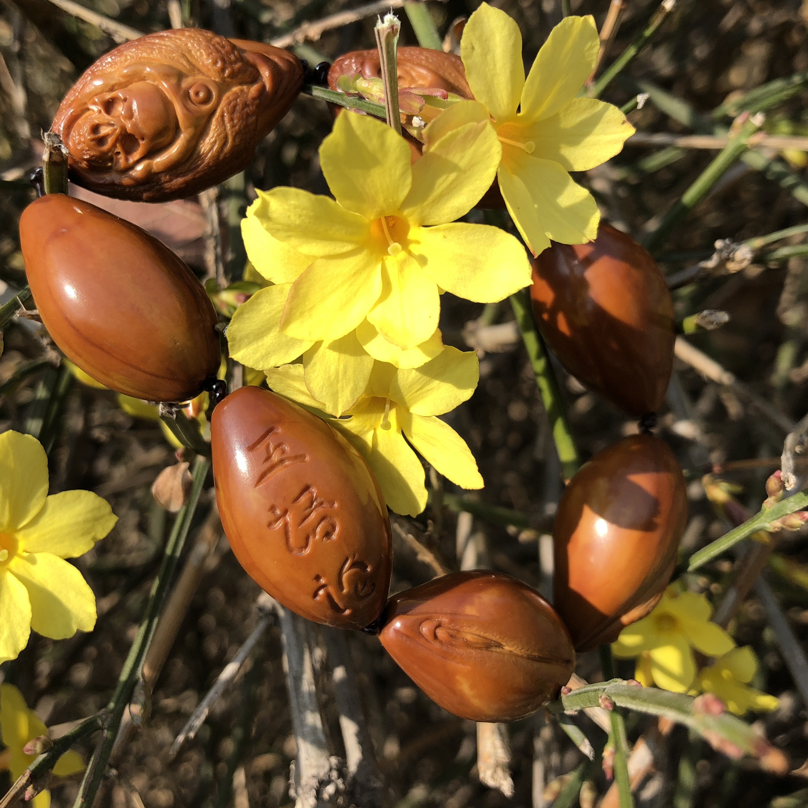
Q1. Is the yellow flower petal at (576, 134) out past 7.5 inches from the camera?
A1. nope

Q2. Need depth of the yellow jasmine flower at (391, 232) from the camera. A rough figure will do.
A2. approximately 4 inches

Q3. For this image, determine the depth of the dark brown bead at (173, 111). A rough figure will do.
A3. approximately 4 inches

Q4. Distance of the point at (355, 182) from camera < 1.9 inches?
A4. nope

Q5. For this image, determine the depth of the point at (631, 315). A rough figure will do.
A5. approximately 4 inches

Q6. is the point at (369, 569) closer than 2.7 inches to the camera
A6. nope

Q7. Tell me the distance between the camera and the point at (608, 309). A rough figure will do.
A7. approximately 4 inches

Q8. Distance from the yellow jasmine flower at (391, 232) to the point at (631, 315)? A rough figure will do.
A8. approximately 1 inch

